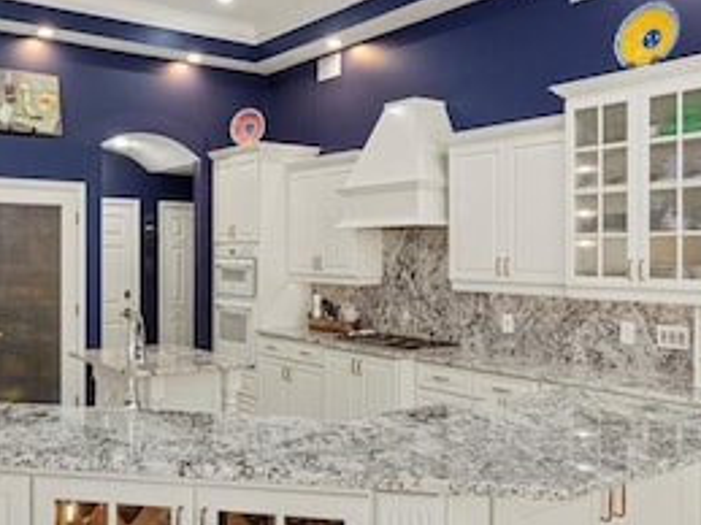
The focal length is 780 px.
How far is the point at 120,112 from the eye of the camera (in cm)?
655

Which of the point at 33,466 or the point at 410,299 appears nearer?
the point at 33,466

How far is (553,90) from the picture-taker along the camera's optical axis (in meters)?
4.56

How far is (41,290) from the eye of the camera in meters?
6.03

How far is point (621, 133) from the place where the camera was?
4.23 metres

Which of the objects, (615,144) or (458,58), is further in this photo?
(458,58)

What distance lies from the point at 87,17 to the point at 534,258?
3.90 metres

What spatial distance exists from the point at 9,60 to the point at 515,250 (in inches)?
163

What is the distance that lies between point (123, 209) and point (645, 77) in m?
6.33

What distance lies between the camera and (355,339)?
18.6ft

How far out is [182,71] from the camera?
22.8 feet

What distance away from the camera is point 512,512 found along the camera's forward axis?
1837mm

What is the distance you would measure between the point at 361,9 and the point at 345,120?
3.23ft

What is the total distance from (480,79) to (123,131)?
3.05 metres

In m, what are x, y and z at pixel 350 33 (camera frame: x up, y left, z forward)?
(1.79, 0.03, 6.16)

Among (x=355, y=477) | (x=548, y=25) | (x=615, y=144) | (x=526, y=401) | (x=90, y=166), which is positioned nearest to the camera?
(x=355, y=477)

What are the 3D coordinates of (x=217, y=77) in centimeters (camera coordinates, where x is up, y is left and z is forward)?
(173, 126, 718)

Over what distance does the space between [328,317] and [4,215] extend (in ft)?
8.78

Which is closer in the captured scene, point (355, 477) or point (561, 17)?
point (355, 477)

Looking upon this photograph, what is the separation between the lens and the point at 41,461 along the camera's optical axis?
1.79m

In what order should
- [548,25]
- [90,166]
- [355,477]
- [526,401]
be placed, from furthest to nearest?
1. [90,166]
2. [548,25]
3. [526,401]
4. [355,477]

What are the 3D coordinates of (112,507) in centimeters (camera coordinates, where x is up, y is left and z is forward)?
(-58, 57, 180)

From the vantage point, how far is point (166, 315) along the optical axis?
940 cm
